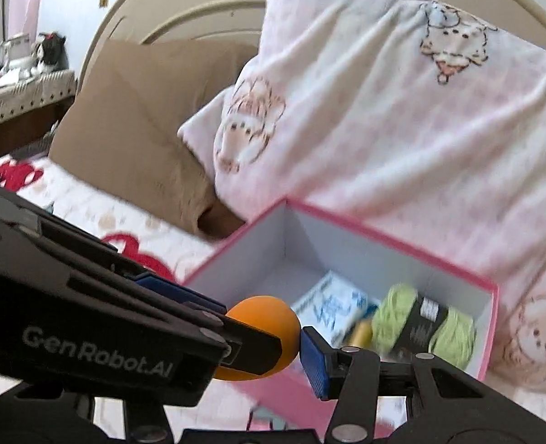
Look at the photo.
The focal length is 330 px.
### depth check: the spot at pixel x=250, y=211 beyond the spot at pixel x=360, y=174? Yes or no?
yes

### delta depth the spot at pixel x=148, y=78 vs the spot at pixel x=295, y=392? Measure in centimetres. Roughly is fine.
around 35 centimeters

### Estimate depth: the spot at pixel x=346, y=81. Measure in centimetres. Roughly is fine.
around 37 centimeters

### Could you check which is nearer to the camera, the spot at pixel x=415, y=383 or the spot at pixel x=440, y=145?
the spot at pixel x=415, y=383

